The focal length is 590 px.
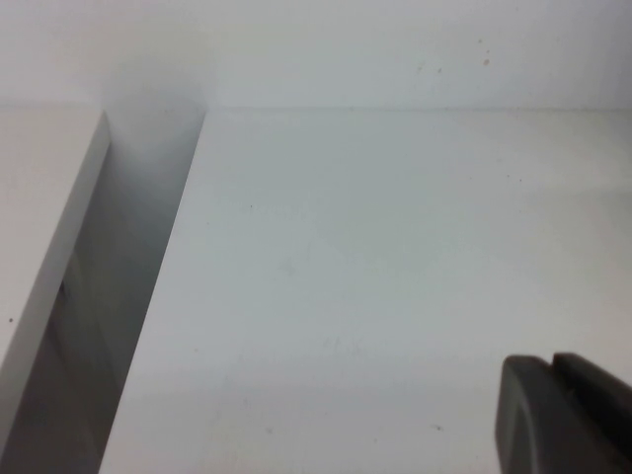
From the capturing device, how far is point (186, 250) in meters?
0.435

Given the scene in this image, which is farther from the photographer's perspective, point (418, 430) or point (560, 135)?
point (560, 135)

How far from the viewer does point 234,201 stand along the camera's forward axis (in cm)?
48.7

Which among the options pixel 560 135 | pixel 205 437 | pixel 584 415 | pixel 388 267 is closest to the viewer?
pixel 584 415

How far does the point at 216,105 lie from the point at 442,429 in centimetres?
40.9

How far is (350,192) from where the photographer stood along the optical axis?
19.68 inches

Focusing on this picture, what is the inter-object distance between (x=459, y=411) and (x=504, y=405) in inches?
8.84

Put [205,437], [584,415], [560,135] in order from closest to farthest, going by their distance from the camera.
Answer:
[584,415]
[205,437]
[560,135]

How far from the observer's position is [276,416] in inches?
12.59

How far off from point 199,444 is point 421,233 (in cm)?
23.3

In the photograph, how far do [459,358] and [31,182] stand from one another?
37.4 centimetres

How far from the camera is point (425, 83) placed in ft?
1.953

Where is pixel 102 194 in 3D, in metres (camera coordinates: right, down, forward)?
(-0.233, -0.057, 0.666)

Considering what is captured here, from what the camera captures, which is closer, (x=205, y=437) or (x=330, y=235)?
(x=205, y=437)

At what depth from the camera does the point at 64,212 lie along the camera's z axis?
476mm

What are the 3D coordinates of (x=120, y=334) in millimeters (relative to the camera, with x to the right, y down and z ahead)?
(-250, 117, 782)

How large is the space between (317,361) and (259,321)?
5.0 centimetres

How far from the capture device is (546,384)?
0.312 feet

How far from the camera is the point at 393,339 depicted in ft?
1.200

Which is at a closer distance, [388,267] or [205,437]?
[205,437]

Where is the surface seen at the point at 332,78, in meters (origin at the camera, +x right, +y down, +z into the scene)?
(0.020, -0.164, 0.589)

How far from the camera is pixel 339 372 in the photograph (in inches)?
13.54

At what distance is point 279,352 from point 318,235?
12.1 centimetres
